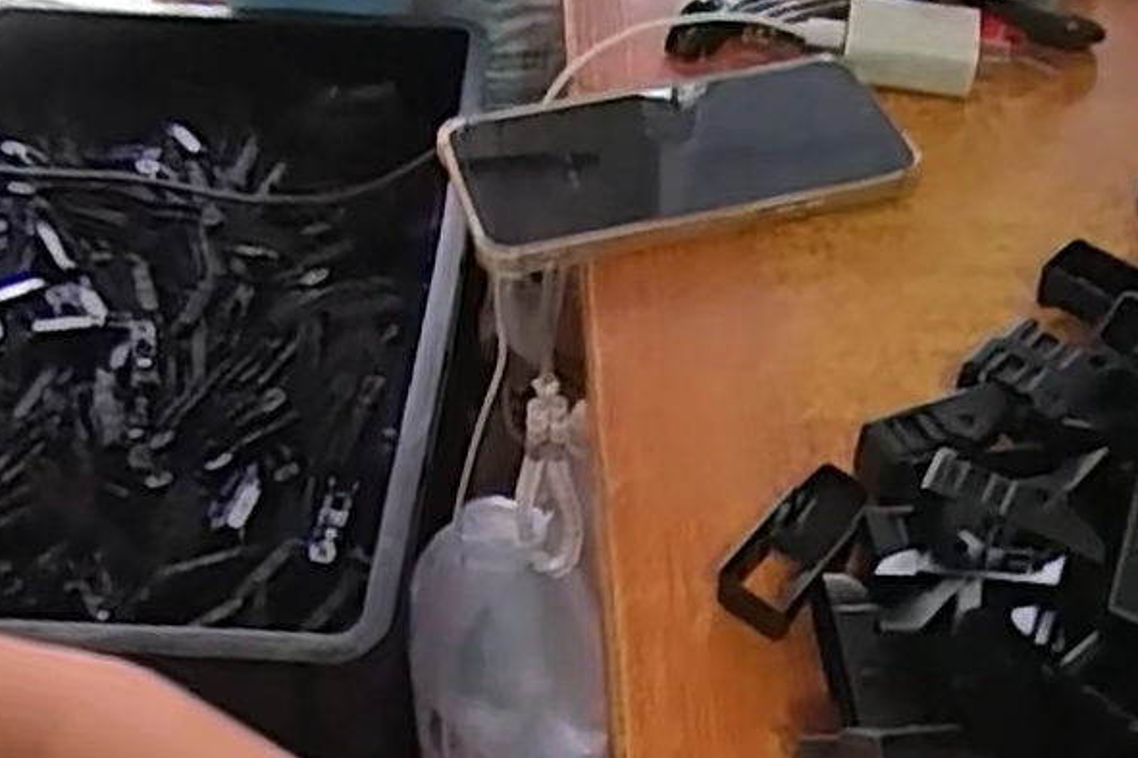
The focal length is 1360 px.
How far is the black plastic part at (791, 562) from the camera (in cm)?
37.9
